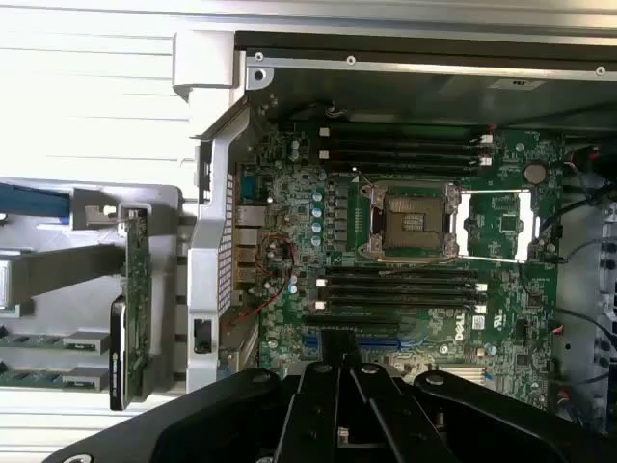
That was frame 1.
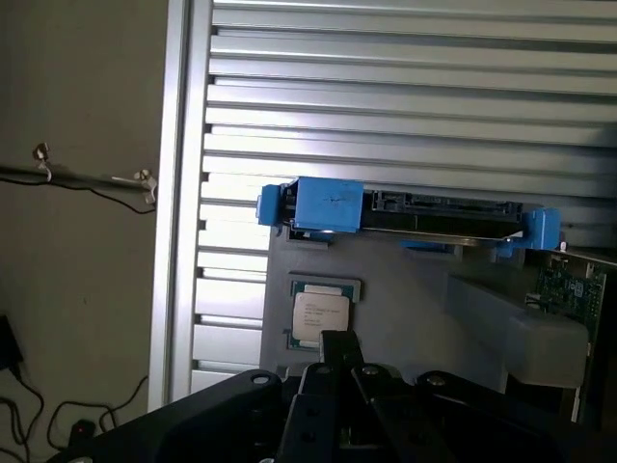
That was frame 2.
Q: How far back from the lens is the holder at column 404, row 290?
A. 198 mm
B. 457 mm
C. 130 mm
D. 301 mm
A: D. 301 mm
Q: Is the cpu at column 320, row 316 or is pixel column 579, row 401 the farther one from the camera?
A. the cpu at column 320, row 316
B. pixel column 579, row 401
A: A. the cpu at column 320, row 316
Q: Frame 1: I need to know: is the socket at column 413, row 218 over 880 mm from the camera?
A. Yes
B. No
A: B. No
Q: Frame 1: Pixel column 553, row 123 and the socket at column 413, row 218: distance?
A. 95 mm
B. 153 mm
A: B. 153 mm
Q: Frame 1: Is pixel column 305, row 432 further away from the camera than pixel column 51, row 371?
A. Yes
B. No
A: B. No
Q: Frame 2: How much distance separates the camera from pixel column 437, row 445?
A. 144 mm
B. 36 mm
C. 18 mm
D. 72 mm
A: D. 72 mm
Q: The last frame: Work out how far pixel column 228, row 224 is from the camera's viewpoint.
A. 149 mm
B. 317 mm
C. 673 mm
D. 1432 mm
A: B. 317 mm
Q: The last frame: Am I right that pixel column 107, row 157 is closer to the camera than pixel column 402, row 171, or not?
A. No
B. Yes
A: A. No
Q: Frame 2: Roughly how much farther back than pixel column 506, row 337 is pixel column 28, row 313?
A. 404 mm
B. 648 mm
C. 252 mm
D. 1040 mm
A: D. 1040 mm
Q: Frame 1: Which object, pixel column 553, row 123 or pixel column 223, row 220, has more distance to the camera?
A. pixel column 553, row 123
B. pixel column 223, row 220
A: A. pixel column 553, row 123
